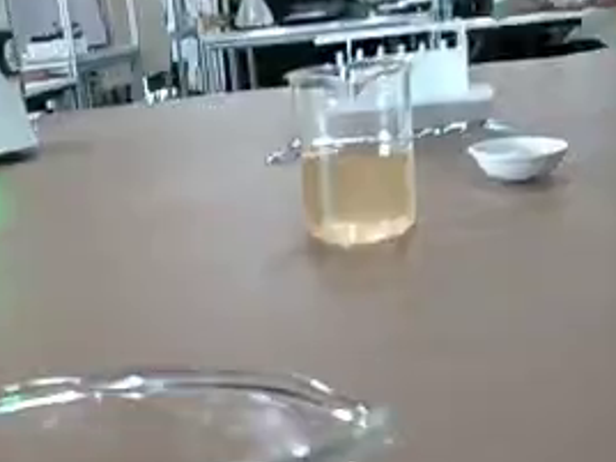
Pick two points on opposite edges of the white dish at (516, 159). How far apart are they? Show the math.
Actual span ~ 6.0 cm
Opposite edges: (474, 159), (561, 159)
Apparent span = 561 - 474 = 87 px
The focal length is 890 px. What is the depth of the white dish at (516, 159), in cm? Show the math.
Distance from the camera = focal length * actual span / apparent span = 890 * 6.0 / 87 = 61.4 cm
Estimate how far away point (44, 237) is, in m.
0.649
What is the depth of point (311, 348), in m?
0.379
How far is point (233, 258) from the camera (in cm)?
53.4
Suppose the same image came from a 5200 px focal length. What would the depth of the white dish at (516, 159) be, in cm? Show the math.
Distance from the camera = focal length * actual span / apparent span = 5200 * 6.0 / 87 = 358.6 cm
